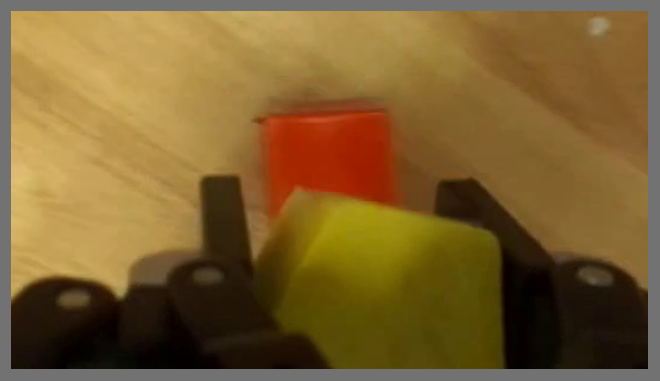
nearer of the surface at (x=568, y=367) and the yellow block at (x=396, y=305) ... surface at (x=568, y=367)
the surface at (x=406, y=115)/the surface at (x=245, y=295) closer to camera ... surface at (x=245, y=295)
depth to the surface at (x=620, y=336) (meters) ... 0.114
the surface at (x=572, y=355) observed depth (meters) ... 0.110
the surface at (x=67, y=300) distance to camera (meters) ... 0.112
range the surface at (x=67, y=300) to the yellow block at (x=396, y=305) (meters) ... 0.054
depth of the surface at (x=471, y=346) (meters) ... 0.144
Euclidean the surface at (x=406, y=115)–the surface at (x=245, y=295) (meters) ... 0.202
